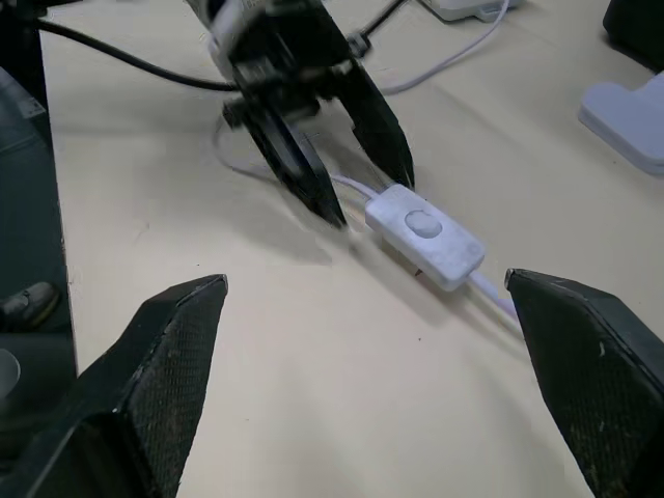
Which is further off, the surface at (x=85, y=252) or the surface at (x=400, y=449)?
It's the surface at (x=85, y=252).
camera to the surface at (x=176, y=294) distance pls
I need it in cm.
Looks like 8.2 cm.
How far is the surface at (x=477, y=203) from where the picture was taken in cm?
23.8 cm, roughly.
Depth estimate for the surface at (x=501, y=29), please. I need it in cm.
The depth is 36.1 cm.
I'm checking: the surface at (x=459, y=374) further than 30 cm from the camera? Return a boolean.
False
